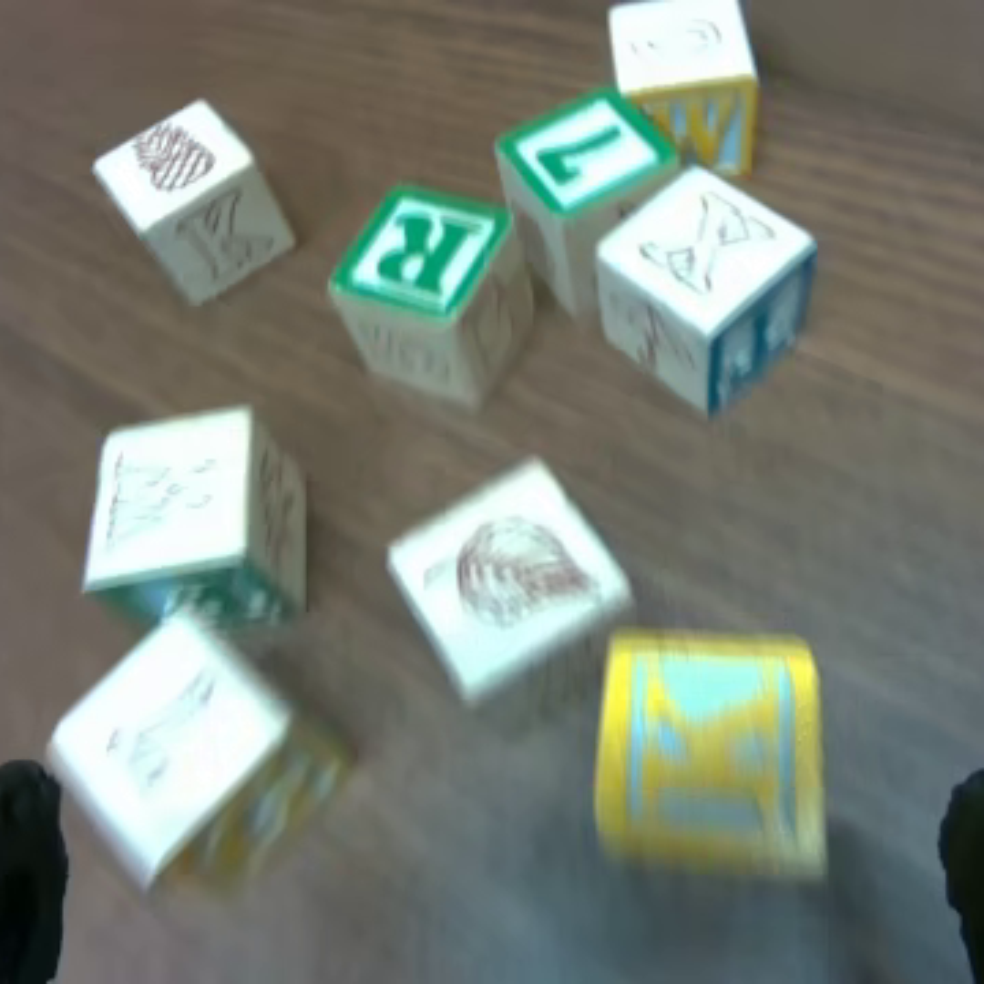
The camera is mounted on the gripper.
**Question:** From the camera's view, does putting your hand on the right side of the green-edged white block located at (x=200, y=501) and pushing move the green-edged white block located at (x=200, y=501) toward the cream cube located at (x=507, y=569)?
**Answer:** no

**Question:** In the camera image, which way should you not move to go from the white cube located at (x=184, y=179) toward the yellow cube located at (x=712, y=720), left or right?
**Answer:** left

**Question:** Which way would you flick the cream cube located at (x=507, y=569), right or left from the camera's view, to widen its gap to the yellow cube located at (x=712, y=720)?
**Answer:** left

**Question:** Splitting the photo down the middle, which half would be safe to throw away if the green-edged white block located at (x=200, y=501) is needed, left or right?
**Answer:** right

**Question:** Which side of the image is free of the white cube located at (x=184, y=179), left or right?
**Answer:** right

